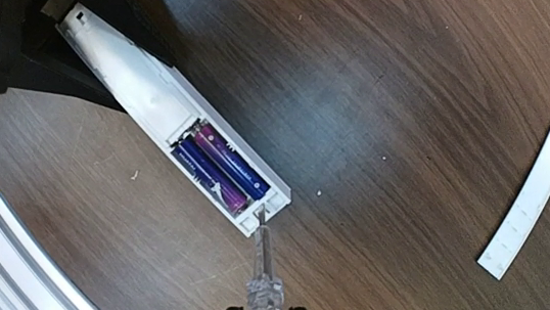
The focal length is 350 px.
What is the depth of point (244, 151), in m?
0.162
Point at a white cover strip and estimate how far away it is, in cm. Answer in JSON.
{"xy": [517, 224], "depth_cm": 19.1}
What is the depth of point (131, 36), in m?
0.142
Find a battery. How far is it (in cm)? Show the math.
Position in the image: (211, 142)
Edge pixels: (197, 128), (263, 197)
Apparent size = √((263 - 197)² + (197 - 128)²) = 95 px
Actual size ≈ 4.5 cm
Distance = focal length × actual size / apparent size = 350 × 4.5 / 95 = 16.6 cm
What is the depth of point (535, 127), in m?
0.193
